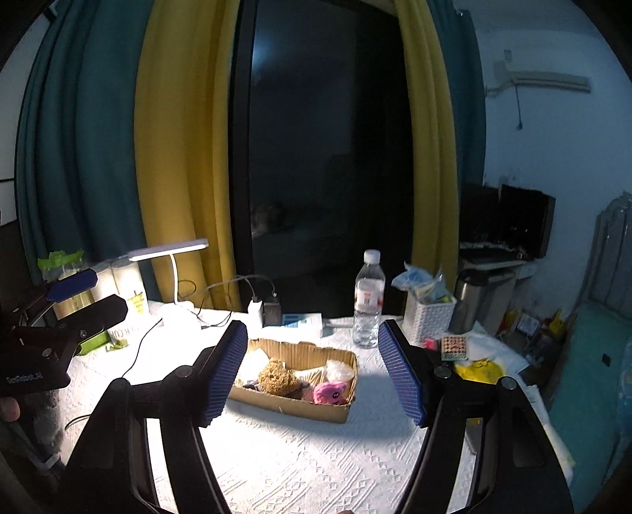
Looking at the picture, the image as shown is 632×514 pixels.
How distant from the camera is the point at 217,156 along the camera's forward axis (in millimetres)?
594

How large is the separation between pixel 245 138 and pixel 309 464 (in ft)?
3.113

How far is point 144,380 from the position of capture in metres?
0.377

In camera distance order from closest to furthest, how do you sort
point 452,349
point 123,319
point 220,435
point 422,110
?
point 123,319 → point 220,435 → point 452,349 → point 422,110

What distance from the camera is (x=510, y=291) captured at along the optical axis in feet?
4.074

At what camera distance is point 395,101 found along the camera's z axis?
91.1cm

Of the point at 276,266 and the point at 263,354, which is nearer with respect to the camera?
the point at 263,354

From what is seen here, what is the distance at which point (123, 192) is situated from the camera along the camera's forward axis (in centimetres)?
56.9

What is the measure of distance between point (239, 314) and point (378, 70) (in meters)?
1.174

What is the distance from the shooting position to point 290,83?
2.584 ft

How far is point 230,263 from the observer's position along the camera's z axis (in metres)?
0.754

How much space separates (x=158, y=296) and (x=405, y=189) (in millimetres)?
1096

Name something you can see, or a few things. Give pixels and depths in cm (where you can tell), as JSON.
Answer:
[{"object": "water bottle", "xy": [368, 300]}, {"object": "steel flask", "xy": [467, 300], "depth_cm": 49.7}, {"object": "yellow bag", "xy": [479, 369], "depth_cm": 35.3}, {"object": "pink plush", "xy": [331, 391], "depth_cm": 33.4}, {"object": "desk lamp", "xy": [170, 253]}, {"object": "brown plush", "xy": [278, 377], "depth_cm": 36.5}]

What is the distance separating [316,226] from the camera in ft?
3.303

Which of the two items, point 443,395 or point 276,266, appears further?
point 276,266

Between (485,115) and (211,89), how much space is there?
5.308 ft

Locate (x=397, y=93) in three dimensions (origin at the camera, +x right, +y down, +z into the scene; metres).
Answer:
(0.394, -0.770, 0.900)

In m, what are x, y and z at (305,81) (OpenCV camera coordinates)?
(-0.029, -0.722, 0.803)
